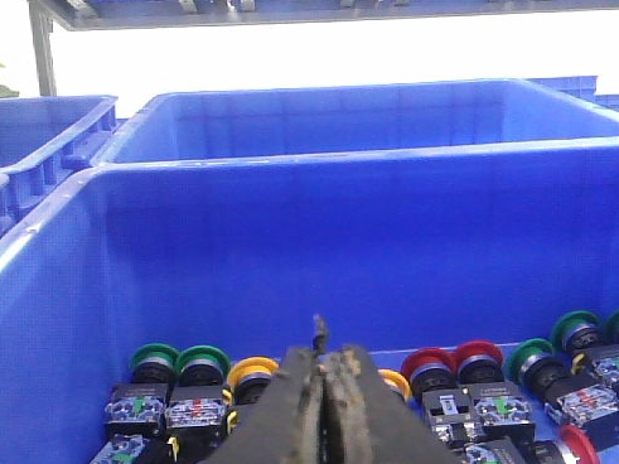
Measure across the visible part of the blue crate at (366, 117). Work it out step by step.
True size ≈ 42.1 cm
Edge pixels: (121, 129), (597, 109)
Apparent size = sqrt((597 - 121)^2 + (129 - 109)^2) = 476 px
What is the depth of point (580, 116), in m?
0.567
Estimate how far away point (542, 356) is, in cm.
41.8
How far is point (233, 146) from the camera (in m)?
0.738
